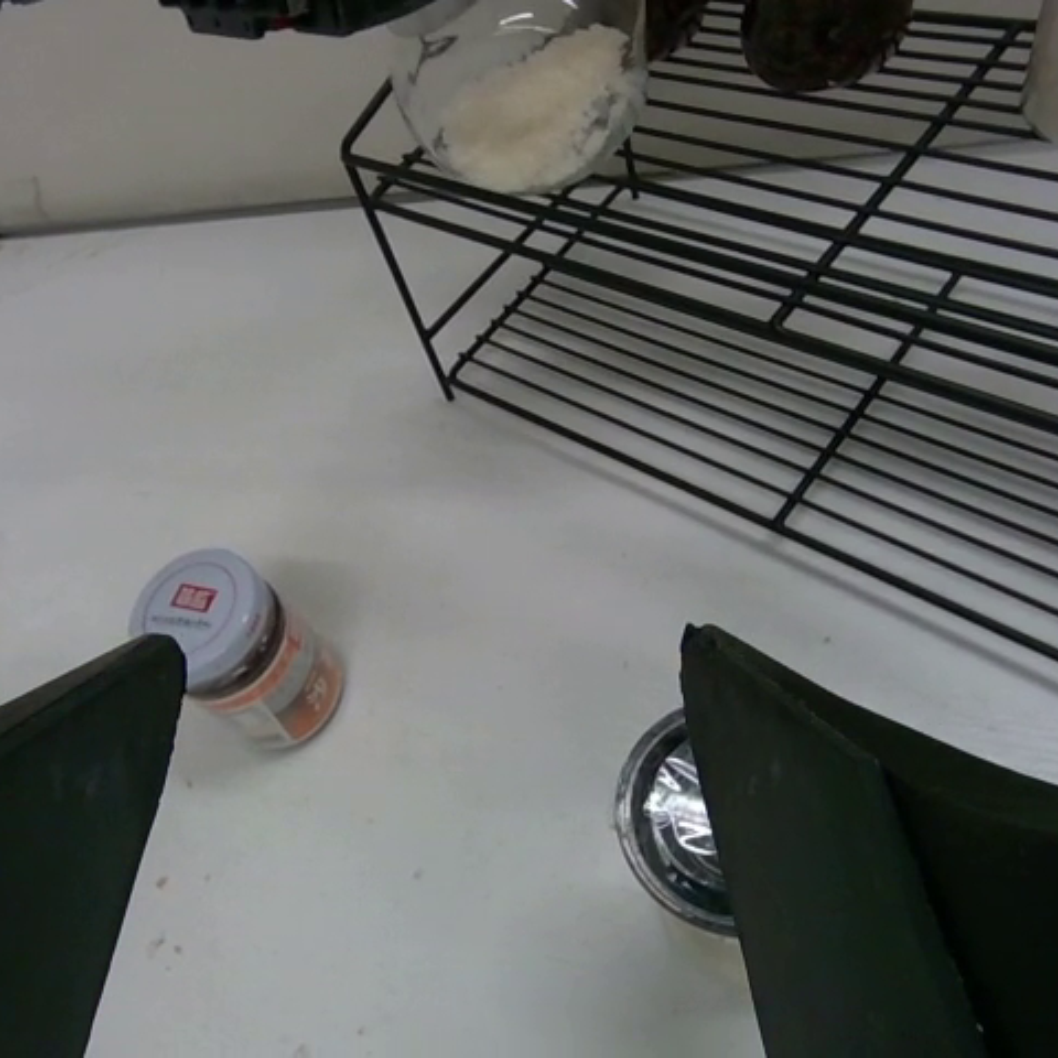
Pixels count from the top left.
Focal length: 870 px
The estimated width of the white-lidded jar located at [263, 671] is 2.1 inches.
Along the camera's viewing axis, the white-lidded jar located at [263, 671] is 14.8 inches out.
The white printed lid located at [203, 600] is at a depth of 14.6 inches.
The actual length of the white-lidded jar located at [263, 671] is close to 4.2 inches.
